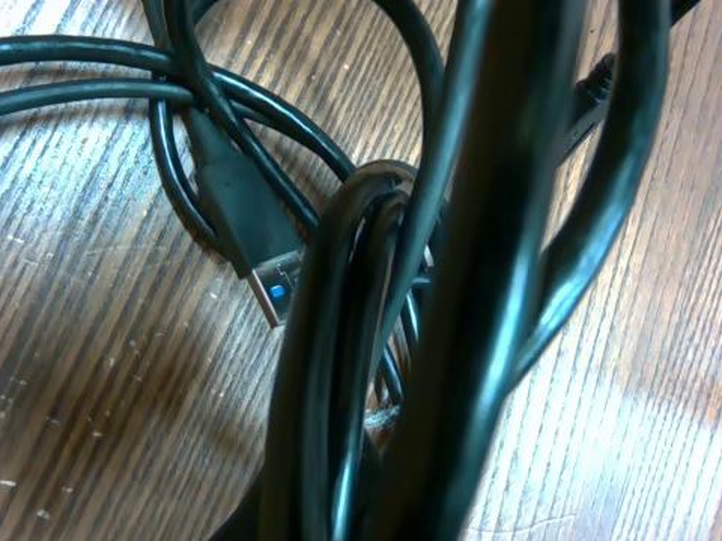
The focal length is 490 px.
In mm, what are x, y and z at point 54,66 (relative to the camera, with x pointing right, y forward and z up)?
(-67, 103, 45)

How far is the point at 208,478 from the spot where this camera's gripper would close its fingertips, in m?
0.047

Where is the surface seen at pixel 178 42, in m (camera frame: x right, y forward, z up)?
(-0.041, 0.106, 0.051)

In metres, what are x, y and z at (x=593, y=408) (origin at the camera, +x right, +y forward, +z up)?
(0.085, 0.182, -0.050)

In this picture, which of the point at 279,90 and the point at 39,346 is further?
the point at 279,90

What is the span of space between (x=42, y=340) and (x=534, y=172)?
108 millimetres

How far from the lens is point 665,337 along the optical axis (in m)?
0.198

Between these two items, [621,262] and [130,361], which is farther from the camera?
[621,262]

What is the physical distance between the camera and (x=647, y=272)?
191mm

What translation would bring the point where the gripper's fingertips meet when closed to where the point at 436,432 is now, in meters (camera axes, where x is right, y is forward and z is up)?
(0.012, -0.052, 0.020)

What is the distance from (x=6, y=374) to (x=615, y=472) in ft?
0.664

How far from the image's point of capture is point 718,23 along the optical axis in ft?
0.664

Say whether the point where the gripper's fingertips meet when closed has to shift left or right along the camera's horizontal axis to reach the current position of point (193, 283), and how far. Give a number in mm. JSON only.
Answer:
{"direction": "left", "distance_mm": 35}

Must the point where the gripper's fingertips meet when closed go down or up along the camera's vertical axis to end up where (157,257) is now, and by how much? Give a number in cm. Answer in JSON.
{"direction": "up", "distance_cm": 3.7}

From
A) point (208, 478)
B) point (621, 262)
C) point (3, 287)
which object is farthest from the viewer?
point (621, 262)

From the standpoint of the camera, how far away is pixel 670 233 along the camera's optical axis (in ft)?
0.642

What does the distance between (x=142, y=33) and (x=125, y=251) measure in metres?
0.051

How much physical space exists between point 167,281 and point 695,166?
20.4cm

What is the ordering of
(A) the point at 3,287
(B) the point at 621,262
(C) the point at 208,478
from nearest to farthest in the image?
(A) the point at 3,287 → (C) the point at 208,478 → (B) the point at 621,262

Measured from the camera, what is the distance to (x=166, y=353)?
0.381ft

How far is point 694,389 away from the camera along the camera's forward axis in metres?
0.208

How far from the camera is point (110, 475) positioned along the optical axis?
0.112m

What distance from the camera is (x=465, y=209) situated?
1.70 inches

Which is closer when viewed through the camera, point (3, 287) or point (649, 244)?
point (3, 287)

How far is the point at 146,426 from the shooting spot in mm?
115

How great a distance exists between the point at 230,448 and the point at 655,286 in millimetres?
167

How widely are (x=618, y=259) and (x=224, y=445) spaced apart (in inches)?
5.96
